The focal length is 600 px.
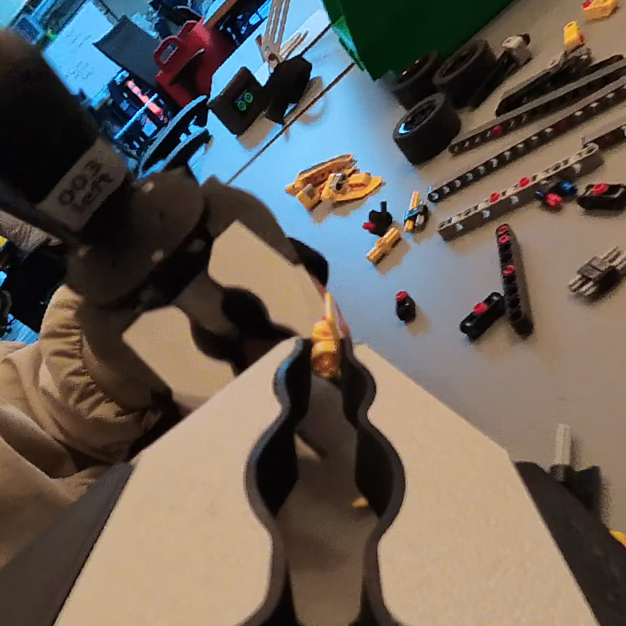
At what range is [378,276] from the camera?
36.6cm

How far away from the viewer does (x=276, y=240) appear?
0.815 feet

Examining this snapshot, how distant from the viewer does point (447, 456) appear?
0.307ft

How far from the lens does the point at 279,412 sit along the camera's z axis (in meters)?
0.106

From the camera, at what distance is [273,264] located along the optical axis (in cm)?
24.3

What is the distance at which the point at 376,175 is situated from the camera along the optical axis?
1.575 feet

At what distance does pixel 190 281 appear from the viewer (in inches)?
10.88
